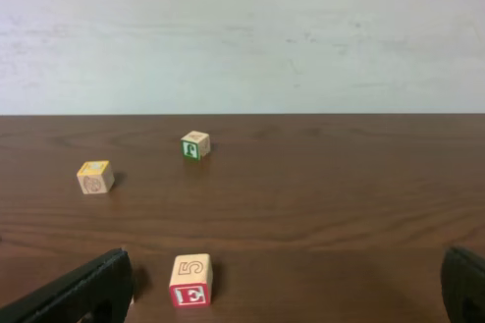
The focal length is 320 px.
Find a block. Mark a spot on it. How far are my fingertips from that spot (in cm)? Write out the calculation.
Where the fingertips would meet: at (281, 272), depth ≈ 9.5 cm
Block: at (191, 273), depth ≈ 26.1 cm
Forward = object depth - fingertip depth = 26.1 - 9.5 = 16.6 cm
Right of the fingertips ≈ -7.4 cm
Down from the fingertips ≈ 6.2 cm
Distance = √(forward² + right² + down²) = √(16.6² + (-7.4)² + 6.2²) = 19.2 cm
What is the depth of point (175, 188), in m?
0.412
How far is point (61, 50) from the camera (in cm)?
57.6
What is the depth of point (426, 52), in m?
0.594
